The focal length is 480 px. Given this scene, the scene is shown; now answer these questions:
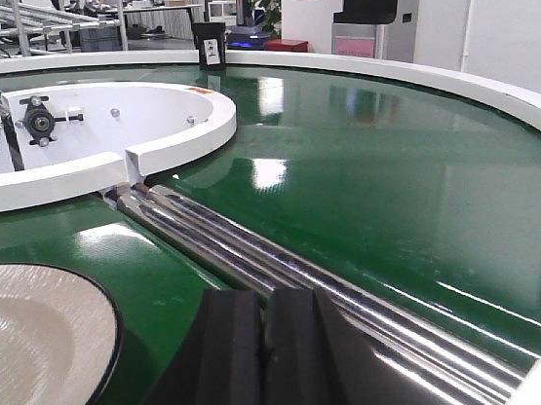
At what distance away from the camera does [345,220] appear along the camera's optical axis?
532 mm

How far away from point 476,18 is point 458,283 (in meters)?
2.831

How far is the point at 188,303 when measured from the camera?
387 millimetres

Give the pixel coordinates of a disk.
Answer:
(16, 358)

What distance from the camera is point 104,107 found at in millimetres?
1042

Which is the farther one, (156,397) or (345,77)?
(345,77)

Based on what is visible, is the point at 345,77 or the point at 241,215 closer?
the point at 241,215

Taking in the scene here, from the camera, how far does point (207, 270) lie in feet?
1.486

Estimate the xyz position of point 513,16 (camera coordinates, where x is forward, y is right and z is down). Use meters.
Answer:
(2.684, 1.330, -1.027)

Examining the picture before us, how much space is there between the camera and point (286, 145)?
771mm

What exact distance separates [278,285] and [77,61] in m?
1.292

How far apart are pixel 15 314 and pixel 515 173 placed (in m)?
0.598

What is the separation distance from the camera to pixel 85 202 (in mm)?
574

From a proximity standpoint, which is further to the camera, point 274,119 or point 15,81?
point 15,81

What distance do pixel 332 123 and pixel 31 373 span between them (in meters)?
0.687

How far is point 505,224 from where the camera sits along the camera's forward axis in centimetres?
51.7

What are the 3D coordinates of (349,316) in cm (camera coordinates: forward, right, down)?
(38.4, 6.2, 9.1)

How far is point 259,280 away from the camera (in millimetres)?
425
